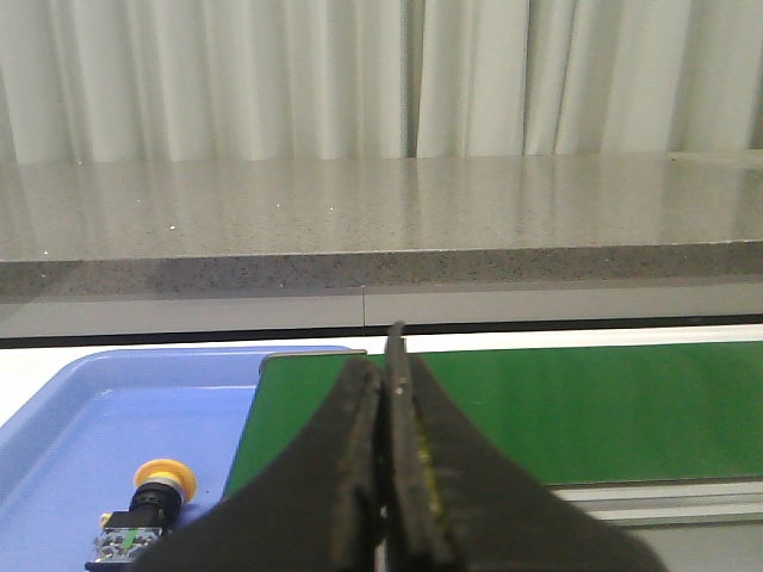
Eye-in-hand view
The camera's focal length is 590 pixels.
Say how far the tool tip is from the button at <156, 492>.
11.4 inches
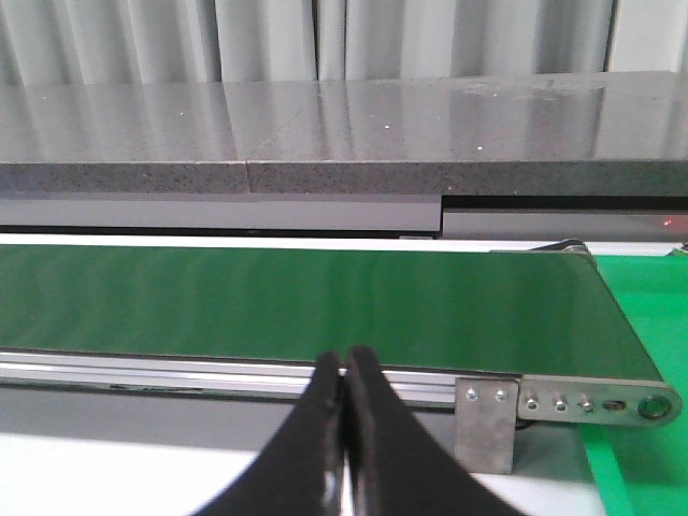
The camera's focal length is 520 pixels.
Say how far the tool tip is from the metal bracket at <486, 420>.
8.2 inches
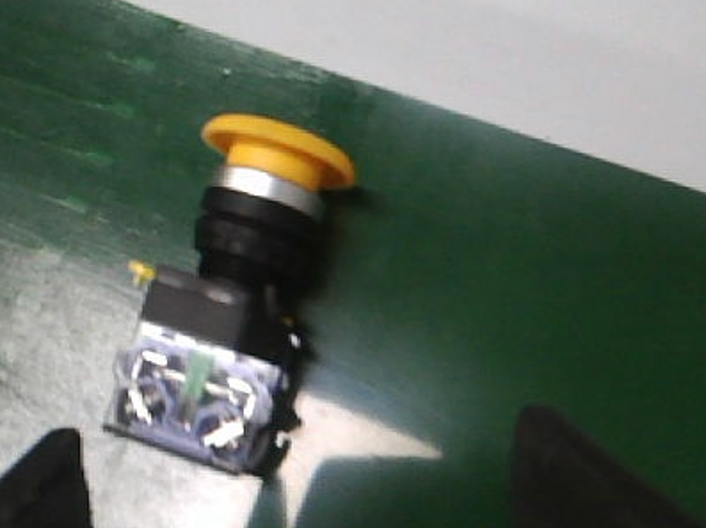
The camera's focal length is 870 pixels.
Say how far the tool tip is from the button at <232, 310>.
3.2 inches
